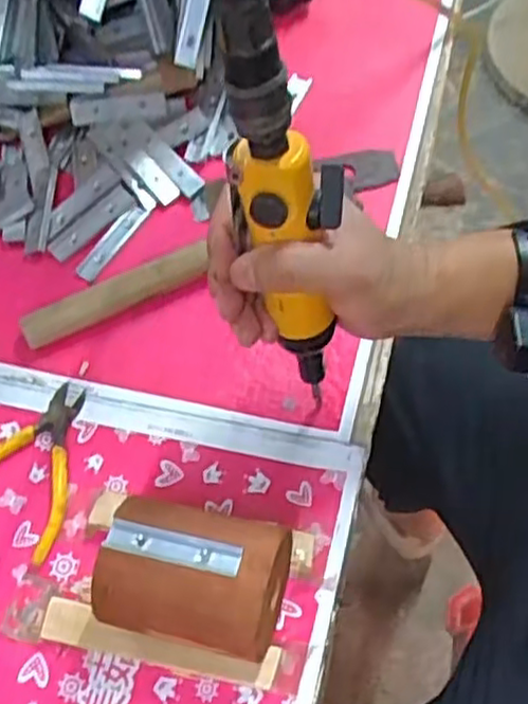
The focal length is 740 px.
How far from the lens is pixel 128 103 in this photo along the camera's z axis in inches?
26.02

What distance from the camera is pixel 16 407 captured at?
546 mm

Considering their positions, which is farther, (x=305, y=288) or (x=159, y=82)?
(x=159, y=82)

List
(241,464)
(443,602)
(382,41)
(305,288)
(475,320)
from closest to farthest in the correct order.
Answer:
1. (305,288)
2. (475,320)
3. (241,464)
4. (382,41)
5. (443,602)

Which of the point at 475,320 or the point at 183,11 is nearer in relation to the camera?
the point at 475,320

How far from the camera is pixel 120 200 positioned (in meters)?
0.62

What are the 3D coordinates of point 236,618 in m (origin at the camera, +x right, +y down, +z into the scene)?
(-0.015, 0.146, 0.391)

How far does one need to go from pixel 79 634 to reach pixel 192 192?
0.36 meters

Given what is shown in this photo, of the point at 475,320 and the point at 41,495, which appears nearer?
the point at 475,320

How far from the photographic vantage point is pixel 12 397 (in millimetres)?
549

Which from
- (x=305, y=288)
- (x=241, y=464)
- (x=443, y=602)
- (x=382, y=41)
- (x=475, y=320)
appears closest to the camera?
(x=305, y=288)

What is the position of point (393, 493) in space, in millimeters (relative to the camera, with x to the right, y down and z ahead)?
(117, 128, 657)

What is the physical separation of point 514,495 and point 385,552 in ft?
1.84

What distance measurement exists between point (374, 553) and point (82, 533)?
649mm

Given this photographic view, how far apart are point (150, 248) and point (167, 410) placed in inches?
6.02

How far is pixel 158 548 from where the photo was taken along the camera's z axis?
0.41 m

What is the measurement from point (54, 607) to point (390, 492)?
319 mm

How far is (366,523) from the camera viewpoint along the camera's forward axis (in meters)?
1.03

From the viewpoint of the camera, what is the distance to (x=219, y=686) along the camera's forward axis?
436mm

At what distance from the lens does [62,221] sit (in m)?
0.62

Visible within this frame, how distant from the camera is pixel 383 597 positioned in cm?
108.7

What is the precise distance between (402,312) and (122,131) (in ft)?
1.11

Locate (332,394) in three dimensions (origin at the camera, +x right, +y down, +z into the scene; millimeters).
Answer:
(49, 31, 527)
